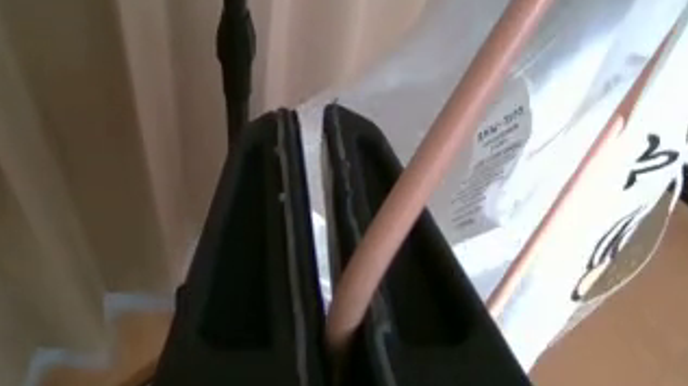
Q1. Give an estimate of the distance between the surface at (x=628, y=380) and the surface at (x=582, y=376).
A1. 0.08 m

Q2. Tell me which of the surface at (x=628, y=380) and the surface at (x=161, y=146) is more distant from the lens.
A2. the surface at (x=628, y=380)

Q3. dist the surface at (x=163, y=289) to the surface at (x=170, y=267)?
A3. 0.07 m

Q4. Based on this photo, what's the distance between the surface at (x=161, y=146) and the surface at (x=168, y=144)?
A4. 0.01 m

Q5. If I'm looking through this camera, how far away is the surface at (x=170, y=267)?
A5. 1.24 m

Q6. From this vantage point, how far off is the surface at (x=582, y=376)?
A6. 1.34 m

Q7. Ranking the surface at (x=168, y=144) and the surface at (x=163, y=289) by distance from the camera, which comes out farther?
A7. the surface at (x=163, y=289)

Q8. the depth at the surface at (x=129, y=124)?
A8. 0.89 m

